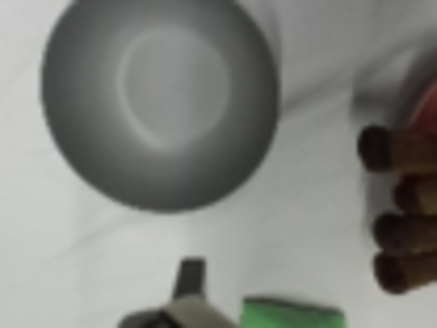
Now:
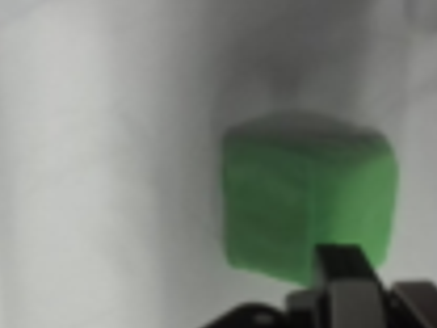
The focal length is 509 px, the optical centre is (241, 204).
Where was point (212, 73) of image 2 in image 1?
[236, 264]
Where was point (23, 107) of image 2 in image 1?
[123, 270]
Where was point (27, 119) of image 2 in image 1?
[125, 277]
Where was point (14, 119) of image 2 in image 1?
[118, 276]
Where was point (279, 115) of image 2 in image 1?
[274, 290]
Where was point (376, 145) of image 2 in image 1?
[330, 315]
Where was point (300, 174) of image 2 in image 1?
out of view
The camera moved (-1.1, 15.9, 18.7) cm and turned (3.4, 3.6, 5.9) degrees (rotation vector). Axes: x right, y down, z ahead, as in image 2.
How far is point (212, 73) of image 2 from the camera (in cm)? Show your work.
Same point in image 1: (236, 264)
Lens distortion: small
Without the rotation = (236, 264) rotated by (-3.4, -3.6, -5.9) degrees = (212, 297)
Shift in y = 297 - 73 = 224 px
Pixels from centre = 297 - 204 = 93 px
Depth = (focal length · move down - pixels from centre · move ahead) / shift = (509 · 15.9 - 93 · 18.7) / 224 = (8093.1 - 1739.1) / 224 = 6354 / 224 = 28.4 cm
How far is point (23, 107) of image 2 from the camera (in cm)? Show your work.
Same point in image 1: (123, 270)
Lens distortion: small
Without the rotation = (123, 270) rotated by (-3.4, -3.6, -5.9) degrees = (97, 316)
Shift in y = 316 - 107 = 209 px
Pixels from centre = 316 - 204 = 112 px
Depth = (focal length · move down - pixels from centre · move ahead) / shift = (509 · 15.9 - 112 · 18.7) / 209 = (8093.1 - 2094.4) / 209 = 5998.7 / 209 = 28.7 cm
